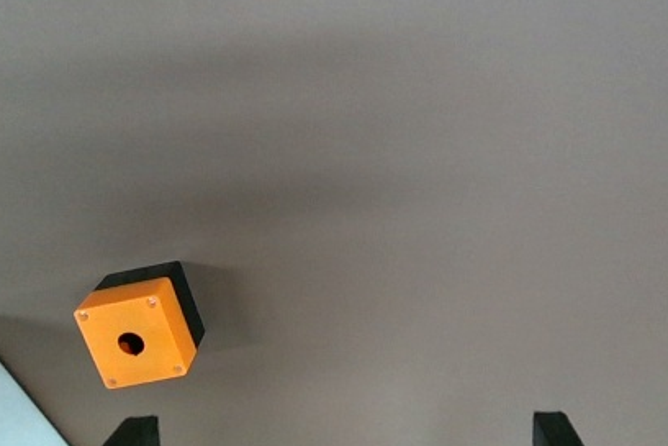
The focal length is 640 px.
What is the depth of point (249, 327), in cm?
58.4
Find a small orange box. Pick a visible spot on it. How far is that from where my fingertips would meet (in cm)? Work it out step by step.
Where the fingertips would meet: at (346, 425), depth ≈ 16.4 cm
Small orange box: at (139, 323), depth ≈ 50.9 cm
Forward = object depth - fingertip depth = 50.9 - 16.4 = 34.5 cm
Right of the fingertips ≈ -18.9 cm
Down from the fingertips ≈ 4.4 cm
Straight-line distance = √(forward² + right² + down²) = √(34.5² + (-18.9)² + 4.4²) = 39.6 cm
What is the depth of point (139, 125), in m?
0.518
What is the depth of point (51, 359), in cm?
59.2
